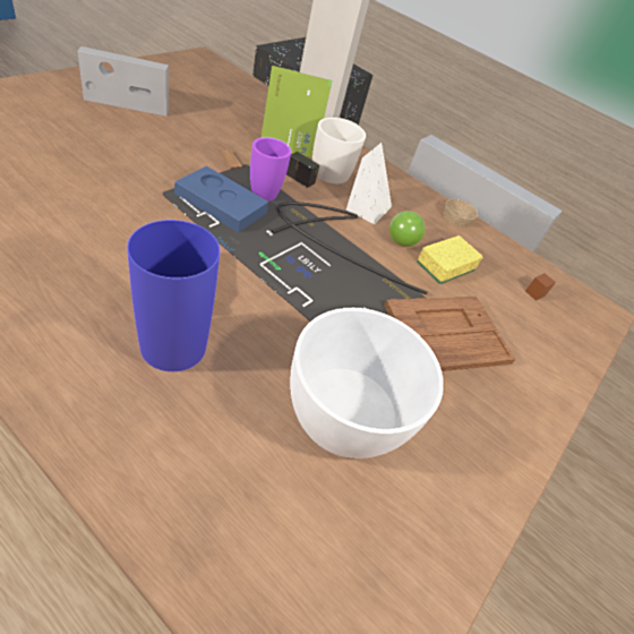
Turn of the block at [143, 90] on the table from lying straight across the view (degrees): 1°
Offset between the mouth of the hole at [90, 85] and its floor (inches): 0.2 inches
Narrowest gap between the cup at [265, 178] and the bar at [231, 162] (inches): 2.5 inches
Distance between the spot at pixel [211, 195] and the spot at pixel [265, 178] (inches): 4.1 inches
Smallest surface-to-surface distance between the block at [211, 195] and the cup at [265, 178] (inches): 0.6 inches
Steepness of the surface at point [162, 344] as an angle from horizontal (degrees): 87°
